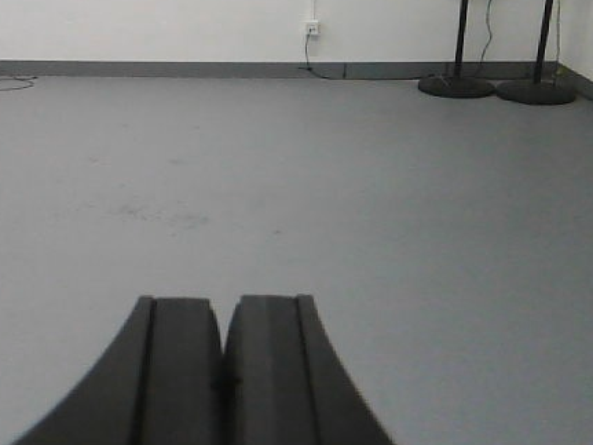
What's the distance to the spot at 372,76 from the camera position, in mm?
Around 3861 mm
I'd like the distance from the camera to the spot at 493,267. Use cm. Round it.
Around 200 cm
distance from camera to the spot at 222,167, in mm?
Around 2623 mm
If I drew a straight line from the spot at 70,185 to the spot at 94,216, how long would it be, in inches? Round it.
Around 12 in
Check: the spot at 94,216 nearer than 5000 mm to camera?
Yes
